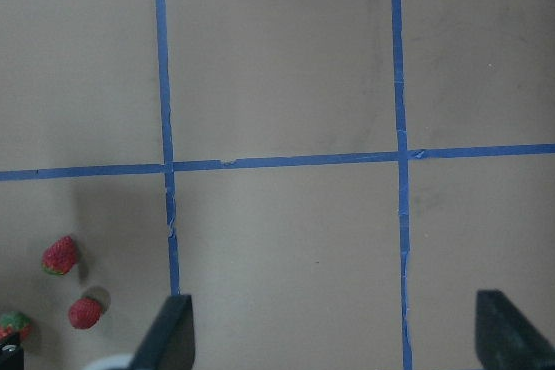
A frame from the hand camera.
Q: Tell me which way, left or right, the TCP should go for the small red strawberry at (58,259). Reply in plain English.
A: The small red strawberry at (58,259) lies to the gripper's left.
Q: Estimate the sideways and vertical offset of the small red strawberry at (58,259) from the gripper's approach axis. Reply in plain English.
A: The sideways and vertical offset from the gripper's axis to the small red strawberry at (58,259) is 9.9 inches left and 3.7 inches down.
